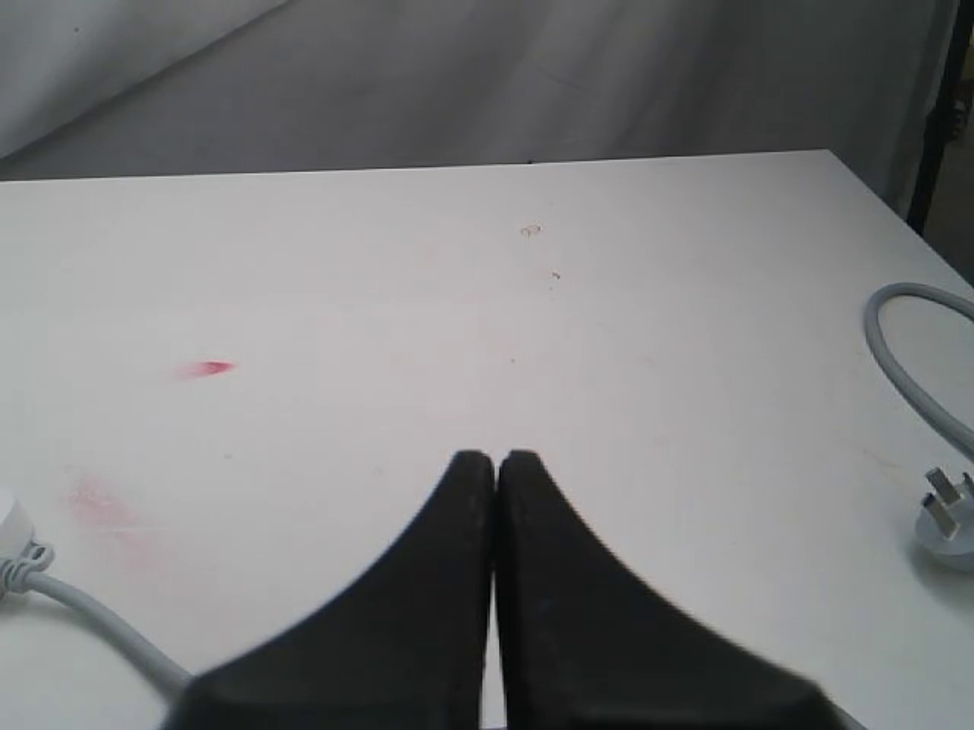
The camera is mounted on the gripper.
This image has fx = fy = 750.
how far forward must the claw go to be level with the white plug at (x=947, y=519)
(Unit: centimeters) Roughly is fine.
14 cm
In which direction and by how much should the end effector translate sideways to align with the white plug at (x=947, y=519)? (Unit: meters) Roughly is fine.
0.18 m right
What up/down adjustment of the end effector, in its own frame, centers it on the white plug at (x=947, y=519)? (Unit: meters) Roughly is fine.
0.10 m down
